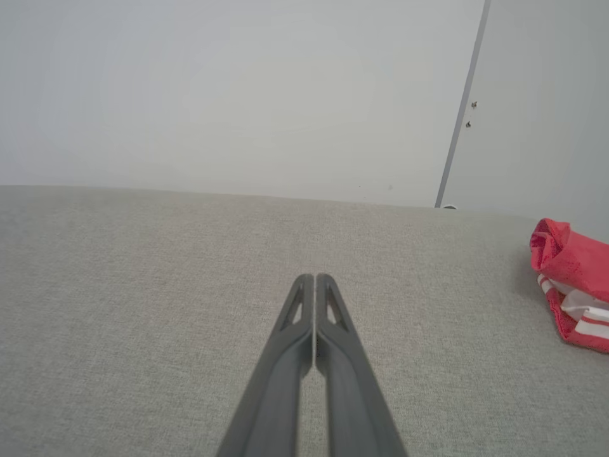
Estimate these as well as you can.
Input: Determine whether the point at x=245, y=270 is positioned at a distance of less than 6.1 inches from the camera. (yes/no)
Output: No
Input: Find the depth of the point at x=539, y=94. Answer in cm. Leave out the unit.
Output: 56.0
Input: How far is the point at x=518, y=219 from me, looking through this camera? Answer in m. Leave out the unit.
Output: 0.433
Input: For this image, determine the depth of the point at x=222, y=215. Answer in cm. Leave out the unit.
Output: 39.4
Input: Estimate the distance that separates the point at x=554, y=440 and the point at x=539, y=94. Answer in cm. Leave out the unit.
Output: 61.2
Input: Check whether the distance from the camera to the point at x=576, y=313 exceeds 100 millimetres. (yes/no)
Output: Yes
